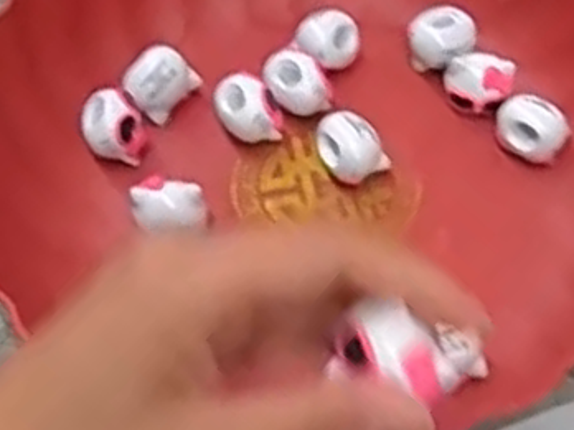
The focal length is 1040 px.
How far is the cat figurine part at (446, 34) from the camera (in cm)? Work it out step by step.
Edges: (407, 38), (477, 38)
Real size ≈ 2.7 cm
Size in the image = 477 − 407 = 70 px
Depth = focal length × real size ÷ size in the image = 1040 × 2.7 ÷ 70 = 40.1 cm
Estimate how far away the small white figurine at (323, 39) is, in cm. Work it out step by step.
Edges: (293, 39), (360, 39)
Real size ≈ 2.6 cm
Size in the image = 360 − 293 = 67 px
Depth = focal length × real size ÷ size in the image = 1040 × 2.6 ÷ 67 = 40.4 cm
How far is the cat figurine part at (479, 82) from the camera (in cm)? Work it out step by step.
Edges: (442, 82), (514, 82)
Real size ≈ 2.8 cm
Size in the image = 514 − 442 = 72 px
Depth = focal length × real size ÷ size in the image = 1040 × 2.8 ÷ 72 = 40.4 cm
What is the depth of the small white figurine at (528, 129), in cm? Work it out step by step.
Edges: (495, 129), (570, 129)
Real size ≈ 2.8 cm
Size in the image = 570 − 495 = 75 px
Depth = focal length × real size ÷ size in the image = 1040 × 2.8 ÷ 75 = 38.8 cm
